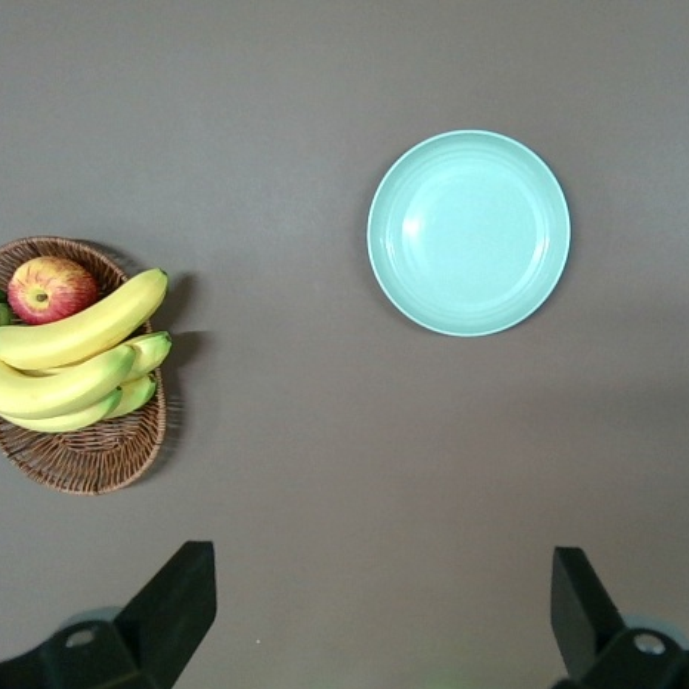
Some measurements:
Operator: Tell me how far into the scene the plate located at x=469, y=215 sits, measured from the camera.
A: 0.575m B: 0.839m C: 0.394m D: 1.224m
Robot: A
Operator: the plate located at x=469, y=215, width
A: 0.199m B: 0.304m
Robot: A
